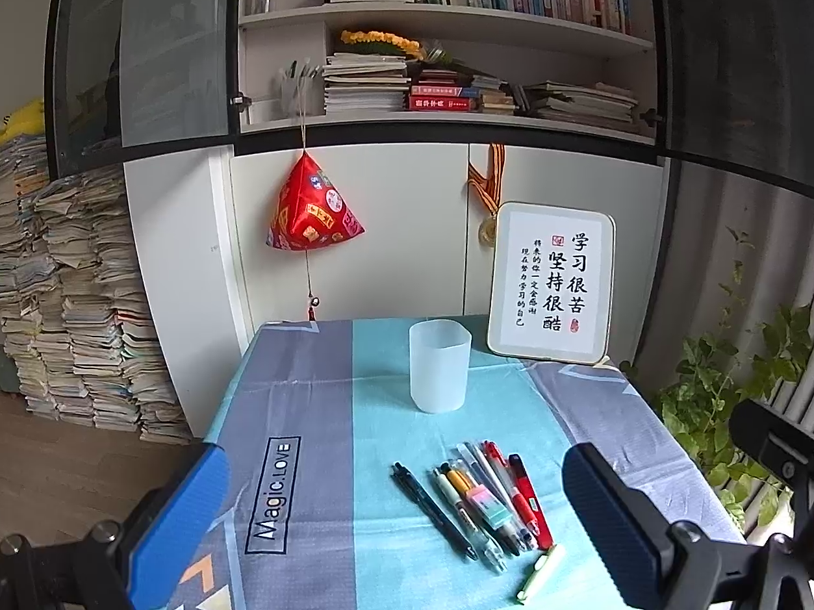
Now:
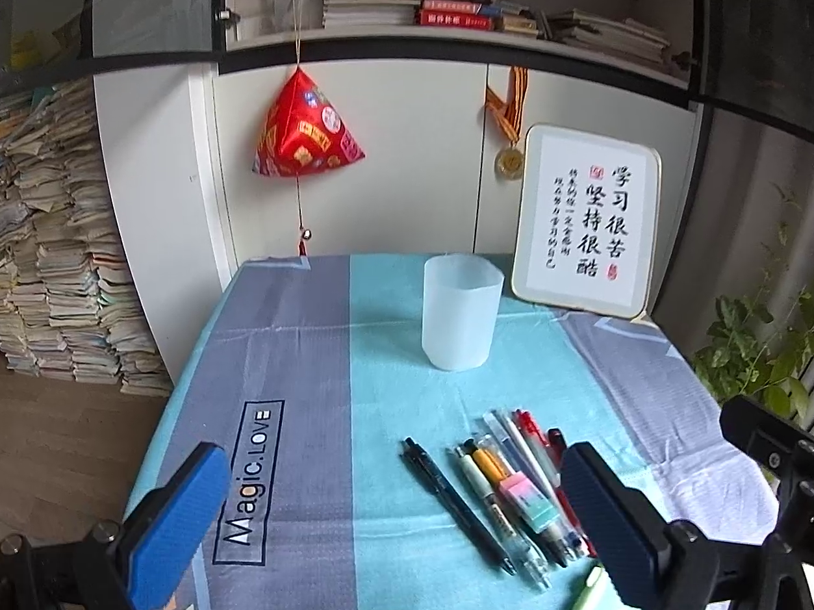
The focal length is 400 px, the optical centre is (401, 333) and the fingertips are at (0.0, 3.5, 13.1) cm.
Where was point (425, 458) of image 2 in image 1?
[409, 477]
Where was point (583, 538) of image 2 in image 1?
[532, 534]
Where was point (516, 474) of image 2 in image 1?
[478, 486]
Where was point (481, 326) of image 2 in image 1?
[455, 377]
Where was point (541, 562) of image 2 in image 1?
[497, 551]
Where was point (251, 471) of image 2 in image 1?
[275, 488]
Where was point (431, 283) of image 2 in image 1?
[415, 344]
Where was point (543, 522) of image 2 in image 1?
[498, 521]
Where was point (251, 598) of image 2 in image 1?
[274, 577]
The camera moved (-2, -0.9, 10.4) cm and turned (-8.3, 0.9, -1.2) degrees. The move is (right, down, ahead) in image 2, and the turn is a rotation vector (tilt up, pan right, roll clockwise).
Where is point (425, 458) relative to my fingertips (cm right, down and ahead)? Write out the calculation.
Same point in image 1: (409, 477)
Lens distortion: too large to triangulate
Estimated depth: about 30.4 cm
Right of the camera: about 1.9 cm
Down from the camera: about 9.9 cm
From the fingertips = (right, down, depth) - fingertips = (1.9, 9.9, 30.4) - (0.0, 3.5, 13.1) = (1.9, 6.4, 17.3) cm
Between the fingers? no
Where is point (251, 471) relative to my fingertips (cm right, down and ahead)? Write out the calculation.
Same point in image 1: (275, 488)
Lens distortion: too large to triangulate
Estimated depth: about 29.1 cm
Right of the camera: about -12.1 cm
Down from the camera: about 11.2 cm
From the fingertips = (right, down, depth) - fingertips = (-12.1, 11.2, 29.1) - (0.0, 3.5, 13.1) = (-12.1, 7.7, 16.0) cm
Between the fingers? no
